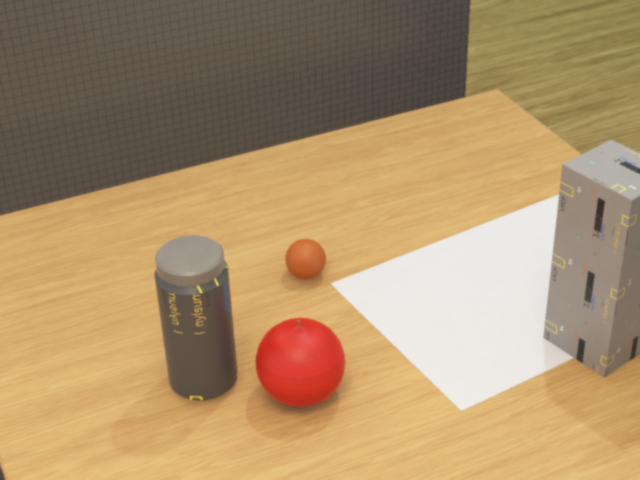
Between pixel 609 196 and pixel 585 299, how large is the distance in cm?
11.8

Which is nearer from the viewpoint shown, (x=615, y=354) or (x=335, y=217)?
(x=615, y=354)

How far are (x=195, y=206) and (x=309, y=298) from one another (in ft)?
0.727

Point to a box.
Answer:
(597, 260)

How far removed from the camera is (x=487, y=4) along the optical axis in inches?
147.61

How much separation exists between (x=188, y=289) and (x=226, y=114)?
0.557 meters

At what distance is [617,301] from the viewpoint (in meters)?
1.014

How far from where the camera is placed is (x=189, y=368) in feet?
3.369

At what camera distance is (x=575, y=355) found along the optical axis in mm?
1085

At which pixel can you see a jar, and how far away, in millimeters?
(196, 317), 993 millimeters

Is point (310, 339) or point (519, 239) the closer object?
point (310, 339)

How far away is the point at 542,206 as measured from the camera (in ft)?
4.275

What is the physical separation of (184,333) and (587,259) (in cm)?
36.4

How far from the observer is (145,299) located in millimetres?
1183

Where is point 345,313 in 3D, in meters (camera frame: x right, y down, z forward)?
(0.026, 0.074, 1.156)

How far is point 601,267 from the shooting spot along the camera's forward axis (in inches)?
39.79

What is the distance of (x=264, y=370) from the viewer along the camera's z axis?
3.330ft

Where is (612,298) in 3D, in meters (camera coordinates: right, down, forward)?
(0.260, 0.052, 1.015)

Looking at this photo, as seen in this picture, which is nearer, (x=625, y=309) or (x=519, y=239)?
(x=625, y=309)
